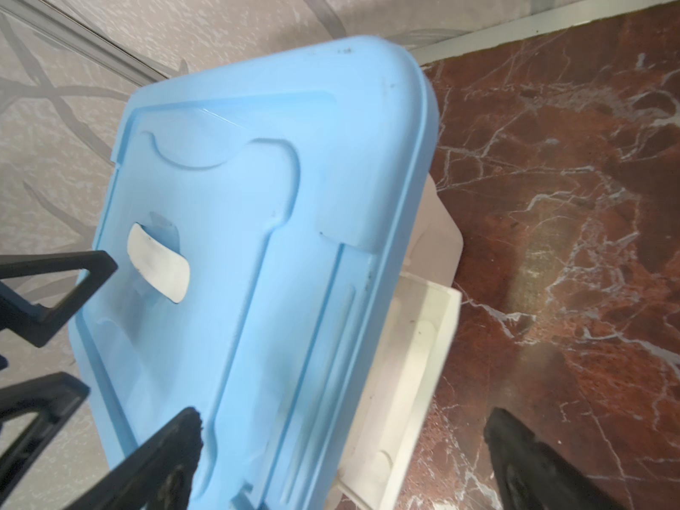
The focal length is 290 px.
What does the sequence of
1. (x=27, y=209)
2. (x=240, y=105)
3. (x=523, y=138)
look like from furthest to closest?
(x=27, y=209) → (x=523, y=138) → (x=240, y=105)

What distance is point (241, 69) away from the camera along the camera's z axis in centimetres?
15.1

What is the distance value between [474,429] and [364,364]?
183mm

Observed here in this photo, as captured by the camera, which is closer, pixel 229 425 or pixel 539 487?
pixel 539 487

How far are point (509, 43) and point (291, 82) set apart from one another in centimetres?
23.5

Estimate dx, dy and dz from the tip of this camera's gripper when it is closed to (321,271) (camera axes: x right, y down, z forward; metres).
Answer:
(-0.006, -0.046, 0.008)

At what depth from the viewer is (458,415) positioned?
22.9cm

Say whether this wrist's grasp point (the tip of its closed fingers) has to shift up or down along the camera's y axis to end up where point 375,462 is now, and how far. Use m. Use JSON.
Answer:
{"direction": "down", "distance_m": 0.021}

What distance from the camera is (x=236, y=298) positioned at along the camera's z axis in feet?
0.42

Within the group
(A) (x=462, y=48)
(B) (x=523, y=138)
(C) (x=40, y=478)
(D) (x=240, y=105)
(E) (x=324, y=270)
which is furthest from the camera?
(C) (x=40, y=478)

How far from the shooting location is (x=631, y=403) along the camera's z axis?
174 millimetres

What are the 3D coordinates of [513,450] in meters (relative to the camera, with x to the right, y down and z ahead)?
(0.047, 0.050, 0.078)

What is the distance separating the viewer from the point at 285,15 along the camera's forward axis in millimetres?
343

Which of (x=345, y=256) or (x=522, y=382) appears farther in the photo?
(x=522, y=382)

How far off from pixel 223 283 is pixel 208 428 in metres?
0.06

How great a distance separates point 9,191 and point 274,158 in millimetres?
575

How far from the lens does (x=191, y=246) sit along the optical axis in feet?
0.53

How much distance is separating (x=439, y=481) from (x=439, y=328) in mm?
203

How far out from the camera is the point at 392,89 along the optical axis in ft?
0.30

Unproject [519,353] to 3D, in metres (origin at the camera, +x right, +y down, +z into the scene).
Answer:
(0.132, 0.068, 0.211)

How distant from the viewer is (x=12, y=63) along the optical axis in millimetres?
423

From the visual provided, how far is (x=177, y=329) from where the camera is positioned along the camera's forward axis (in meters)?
0.16

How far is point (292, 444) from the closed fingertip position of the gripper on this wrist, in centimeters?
1.9

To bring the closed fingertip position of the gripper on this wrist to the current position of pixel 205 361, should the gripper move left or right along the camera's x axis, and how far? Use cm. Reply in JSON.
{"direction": "left", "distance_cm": 6.3}

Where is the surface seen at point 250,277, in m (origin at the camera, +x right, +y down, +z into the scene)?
(-0.039, 0.009, 0.125)

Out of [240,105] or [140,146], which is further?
[140,146]

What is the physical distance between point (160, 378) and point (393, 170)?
16.6cm
